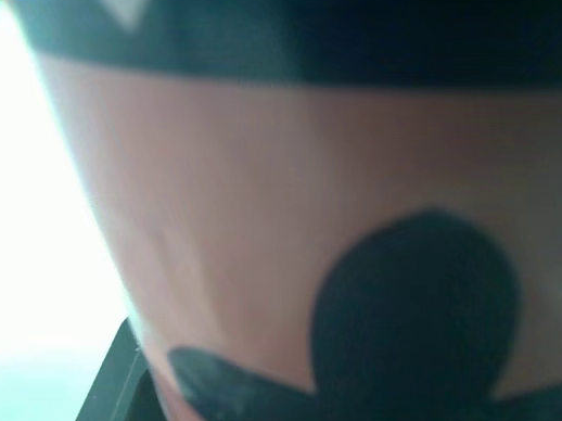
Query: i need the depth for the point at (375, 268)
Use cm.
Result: Somewhere near 5.2 cm.
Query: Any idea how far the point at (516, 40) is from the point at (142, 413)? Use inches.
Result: Close to 2.8 in.
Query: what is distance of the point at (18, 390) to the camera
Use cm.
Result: About 12.2 cm from the camera.
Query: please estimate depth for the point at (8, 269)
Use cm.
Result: Close to 16.6 cm.
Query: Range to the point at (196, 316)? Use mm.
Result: Roughly 62 mm from the viewpoint.
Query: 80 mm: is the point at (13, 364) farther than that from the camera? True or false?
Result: true
